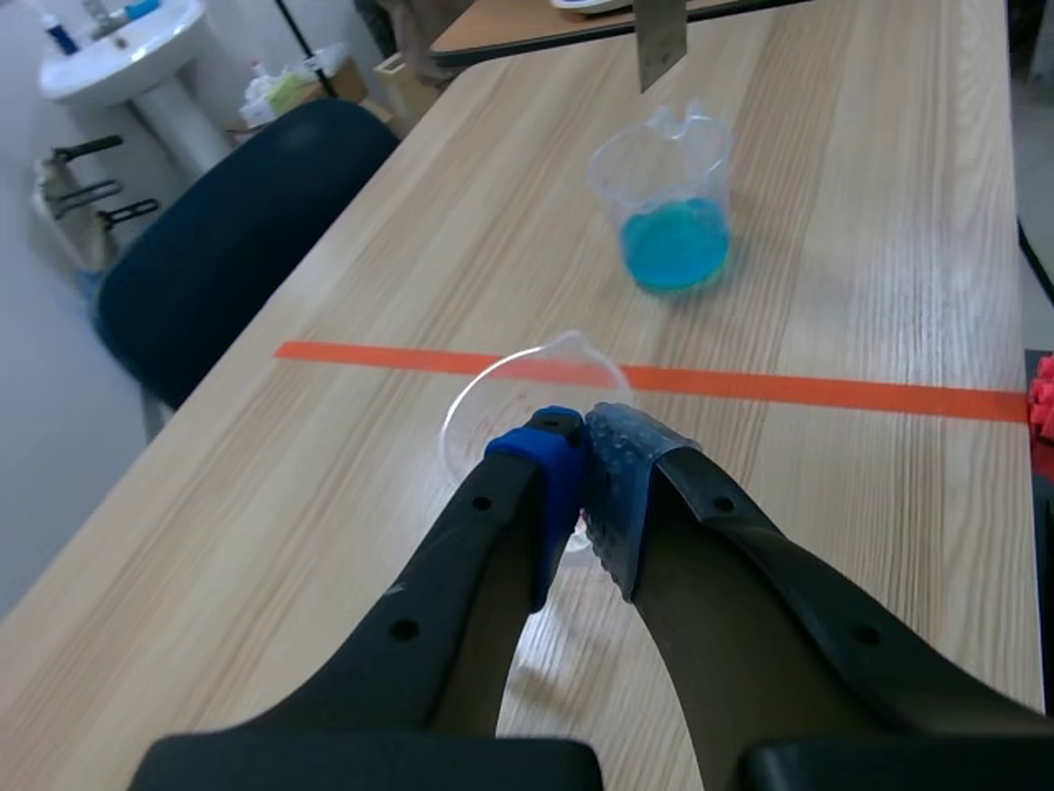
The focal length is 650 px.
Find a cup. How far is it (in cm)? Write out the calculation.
Location: (661, 173)
Edge pixels: (645, 123), (712, 279)
Apparent size = √((712 - 645)² + (279 - 123)²) = 170 px
True size ≈ 11.8 cm
Depth = focal length · true size / apparent size = 650 · 11.8 / 170 = 45.1 cm
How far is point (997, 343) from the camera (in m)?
0.344
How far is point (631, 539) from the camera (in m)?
0.111
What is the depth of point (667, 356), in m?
0.415
